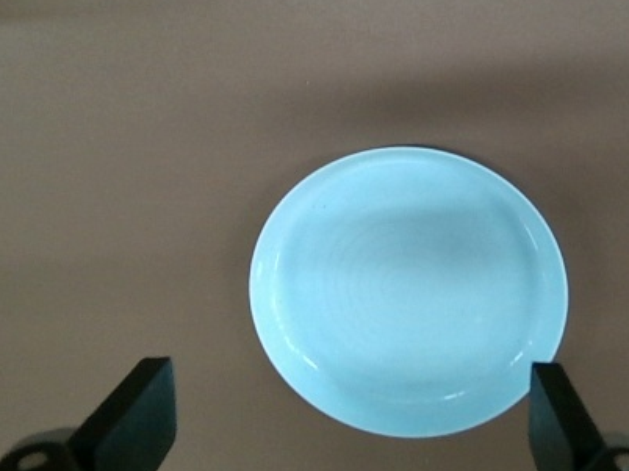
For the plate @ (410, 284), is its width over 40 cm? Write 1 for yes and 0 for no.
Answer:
0
